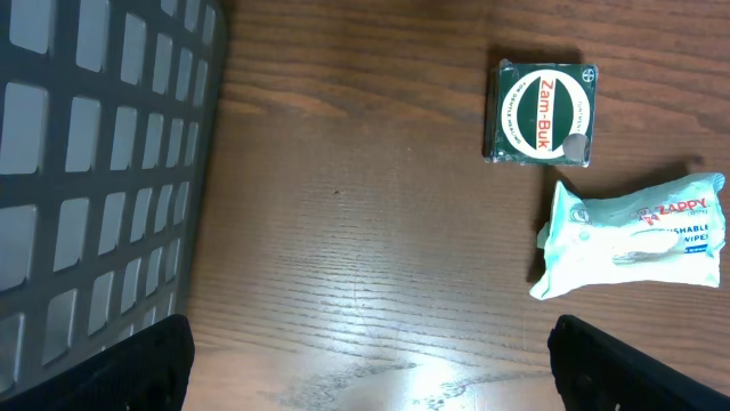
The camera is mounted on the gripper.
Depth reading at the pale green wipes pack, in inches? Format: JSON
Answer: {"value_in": 8.8}
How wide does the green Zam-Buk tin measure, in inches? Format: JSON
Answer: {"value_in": 2.5}
